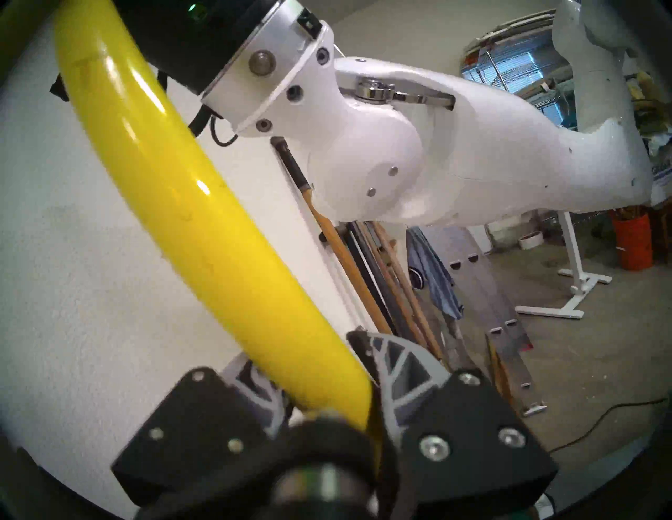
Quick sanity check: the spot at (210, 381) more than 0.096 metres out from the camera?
no
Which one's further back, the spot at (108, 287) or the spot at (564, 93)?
the spot at (564, 93)
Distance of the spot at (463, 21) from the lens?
approx. 2.1 metres
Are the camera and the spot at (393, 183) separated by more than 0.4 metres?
no
